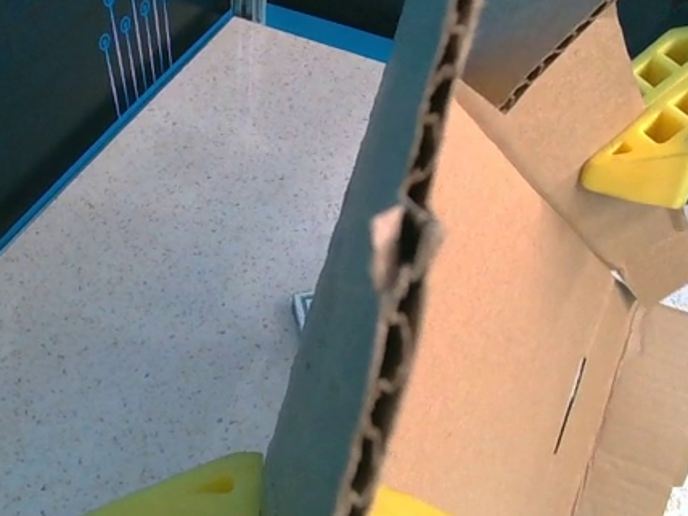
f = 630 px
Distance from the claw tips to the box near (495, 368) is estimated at 178 mm.
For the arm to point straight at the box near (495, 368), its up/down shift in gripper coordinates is 78 mm down.
